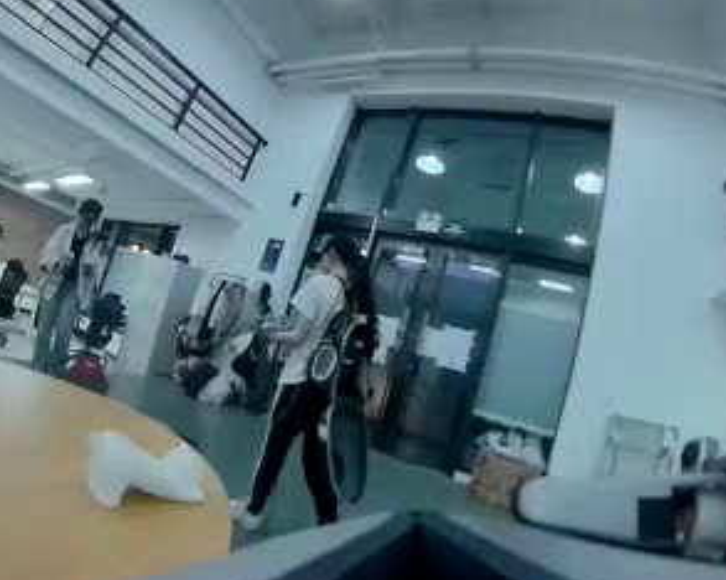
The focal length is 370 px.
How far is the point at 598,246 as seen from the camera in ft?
9.635

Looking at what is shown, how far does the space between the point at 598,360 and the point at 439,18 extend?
13.803 ft

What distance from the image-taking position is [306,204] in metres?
4.308

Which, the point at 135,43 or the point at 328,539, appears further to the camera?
the point at 135,43

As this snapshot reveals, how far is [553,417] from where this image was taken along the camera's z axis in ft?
9.730

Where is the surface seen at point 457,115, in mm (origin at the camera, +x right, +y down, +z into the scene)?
(1095, -2116, 4244)

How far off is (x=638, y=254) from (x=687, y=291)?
0.531 m

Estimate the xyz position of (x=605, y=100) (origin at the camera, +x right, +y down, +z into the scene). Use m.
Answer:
(2.448, -2.028, 3.251)

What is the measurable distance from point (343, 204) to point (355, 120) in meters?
1.207

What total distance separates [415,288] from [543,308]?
1.322 meters

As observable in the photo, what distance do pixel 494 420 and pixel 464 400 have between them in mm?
339

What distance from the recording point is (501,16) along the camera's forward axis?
3.696 m

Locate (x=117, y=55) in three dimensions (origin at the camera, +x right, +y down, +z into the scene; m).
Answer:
(-2.451, -2.377, 3.146)

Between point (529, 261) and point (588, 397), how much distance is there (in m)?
1.440

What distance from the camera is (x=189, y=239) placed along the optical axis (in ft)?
16.107

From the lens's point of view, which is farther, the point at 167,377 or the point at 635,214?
the point at 167,377

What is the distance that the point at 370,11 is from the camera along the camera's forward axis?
12.507 ft

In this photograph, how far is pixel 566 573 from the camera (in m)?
0.059

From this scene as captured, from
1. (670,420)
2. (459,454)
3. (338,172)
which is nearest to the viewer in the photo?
(670,420)

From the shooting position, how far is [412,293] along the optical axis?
12.779 feet

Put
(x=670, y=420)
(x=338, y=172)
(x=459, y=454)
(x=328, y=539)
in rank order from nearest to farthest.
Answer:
(x=328, y=539) < (x=670, y=420) < (x=459, y=454) < (x=338, y=172)

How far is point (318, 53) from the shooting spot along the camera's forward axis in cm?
457.8

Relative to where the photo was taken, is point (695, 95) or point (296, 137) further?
point (296, 137)
